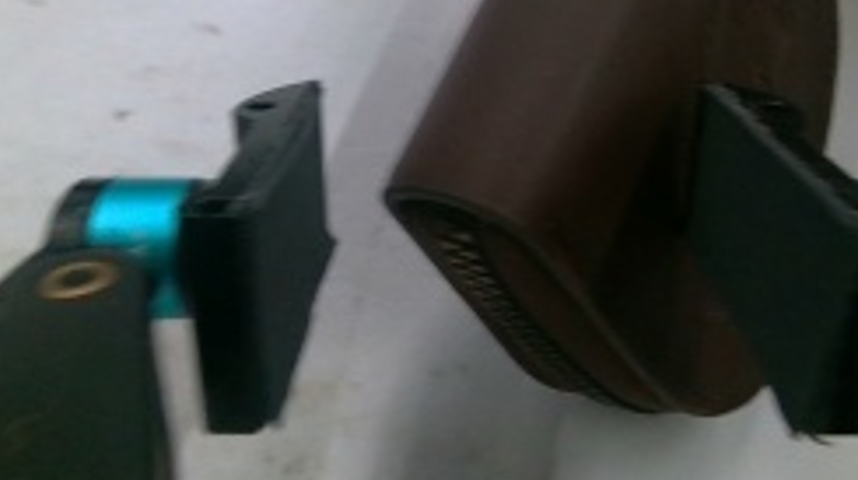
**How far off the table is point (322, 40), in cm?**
About 0.0 cm

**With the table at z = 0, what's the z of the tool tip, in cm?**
About 4.2 cm

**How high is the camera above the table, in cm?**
About 12.5 cm

